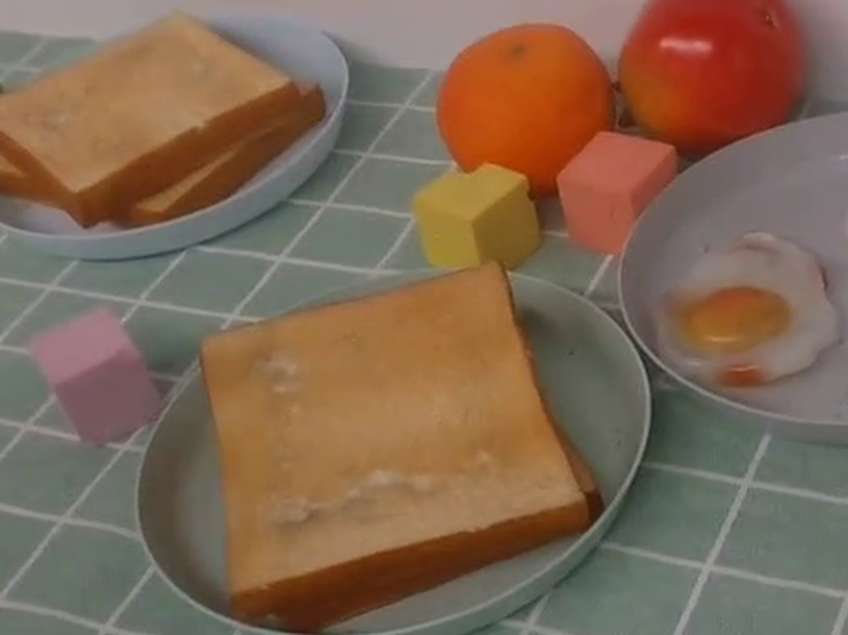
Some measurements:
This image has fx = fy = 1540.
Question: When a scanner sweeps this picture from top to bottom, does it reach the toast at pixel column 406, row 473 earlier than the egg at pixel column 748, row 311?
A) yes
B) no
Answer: B

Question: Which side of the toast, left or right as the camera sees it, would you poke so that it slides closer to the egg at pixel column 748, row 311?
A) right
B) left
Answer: B

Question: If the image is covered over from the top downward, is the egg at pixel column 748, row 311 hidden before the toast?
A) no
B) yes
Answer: B

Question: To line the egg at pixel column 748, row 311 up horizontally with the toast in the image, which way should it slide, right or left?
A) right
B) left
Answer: B

